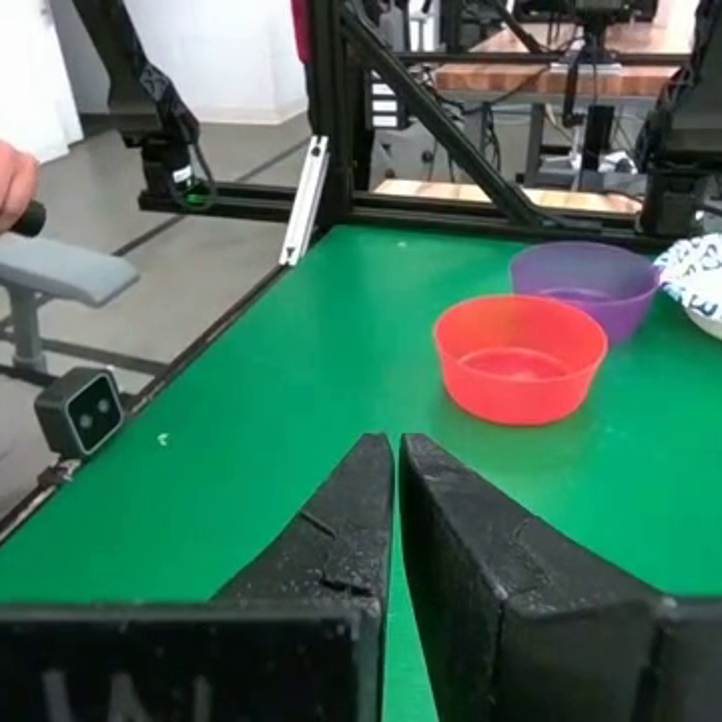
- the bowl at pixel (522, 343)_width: 4.7 in
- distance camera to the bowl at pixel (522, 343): 21.5 in
